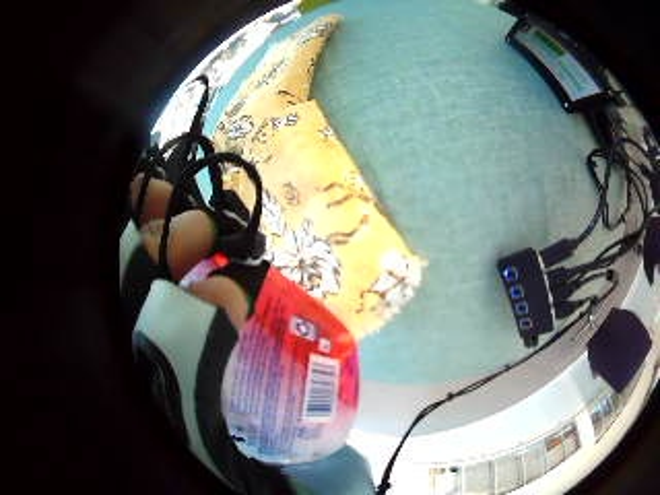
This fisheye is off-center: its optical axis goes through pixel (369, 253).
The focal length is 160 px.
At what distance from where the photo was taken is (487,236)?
4.79 inches

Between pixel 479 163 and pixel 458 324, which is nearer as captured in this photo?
pixel 479 163

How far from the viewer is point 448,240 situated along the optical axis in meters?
0.135

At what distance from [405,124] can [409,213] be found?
8.4 cm

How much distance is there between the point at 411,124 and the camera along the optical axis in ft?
0.363

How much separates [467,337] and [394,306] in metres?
0.123

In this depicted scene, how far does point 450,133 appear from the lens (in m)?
0.103

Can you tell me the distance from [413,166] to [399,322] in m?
0.172

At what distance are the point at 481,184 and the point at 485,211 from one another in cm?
2.4

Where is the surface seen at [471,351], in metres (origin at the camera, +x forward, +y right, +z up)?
(0.167, 0.142, -0.138)

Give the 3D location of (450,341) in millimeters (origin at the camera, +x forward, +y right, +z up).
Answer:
(169, 105, -114)

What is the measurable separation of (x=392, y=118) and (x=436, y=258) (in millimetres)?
140

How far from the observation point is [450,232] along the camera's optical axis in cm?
13.2

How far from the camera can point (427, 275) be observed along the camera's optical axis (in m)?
0.151

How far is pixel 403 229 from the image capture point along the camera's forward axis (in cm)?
14.4

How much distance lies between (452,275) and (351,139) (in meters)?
0.168

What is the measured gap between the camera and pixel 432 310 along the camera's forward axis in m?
0.162

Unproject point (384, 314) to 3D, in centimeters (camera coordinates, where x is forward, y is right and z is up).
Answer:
(13.2, 1.4, -5.4)

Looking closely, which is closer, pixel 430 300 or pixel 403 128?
pixel 403 128

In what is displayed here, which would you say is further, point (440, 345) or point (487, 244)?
point (440, 345)

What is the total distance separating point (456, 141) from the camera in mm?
105
